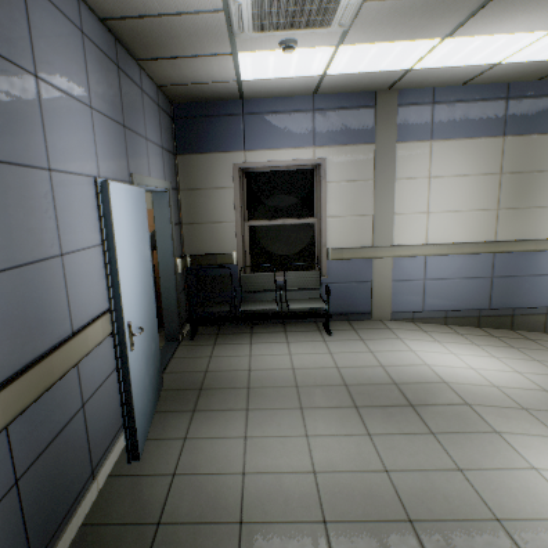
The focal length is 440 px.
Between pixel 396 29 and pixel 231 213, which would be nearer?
pixel 396 29

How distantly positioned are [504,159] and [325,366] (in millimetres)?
4110

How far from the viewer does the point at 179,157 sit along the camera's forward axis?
6.56m

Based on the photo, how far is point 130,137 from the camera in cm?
421

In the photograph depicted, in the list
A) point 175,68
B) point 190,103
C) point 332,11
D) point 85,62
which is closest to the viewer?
point 85,62

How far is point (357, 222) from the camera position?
6.81 meters

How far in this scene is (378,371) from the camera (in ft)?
16.1

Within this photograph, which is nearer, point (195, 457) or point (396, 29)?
point (195, 457)

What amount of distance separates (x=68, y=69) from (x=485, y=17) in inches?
135

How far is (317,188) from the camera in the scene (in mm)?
6803

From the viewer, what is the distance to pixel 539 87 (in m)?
6.63

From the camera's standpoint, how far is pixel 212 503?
272cm

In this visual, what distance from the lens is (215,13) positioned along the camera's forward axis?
354 cm

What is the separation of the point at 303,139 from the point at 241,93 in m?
1.08

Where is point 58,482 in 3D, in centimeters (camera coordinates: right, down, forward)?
(-122, 118, 231)

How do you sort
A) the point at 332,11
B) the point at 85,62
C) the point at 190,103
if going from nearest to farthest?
the point at 85,62 < the point at 332,11 < the point at 190,103

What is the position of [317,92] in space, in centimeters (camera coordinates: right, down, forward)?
(56, -244, 633)

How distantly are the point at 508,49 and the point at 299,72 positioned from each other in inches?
85.1

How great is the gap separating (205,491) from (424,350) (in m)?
3.64

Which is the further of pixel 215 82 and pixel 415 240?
pixel 415 240

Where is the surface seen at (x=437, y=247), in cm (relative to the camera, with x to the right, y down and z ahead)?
(240, -37, 686)

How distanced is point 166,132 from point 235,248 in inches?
75.1

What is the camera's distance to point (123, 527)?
248 cm
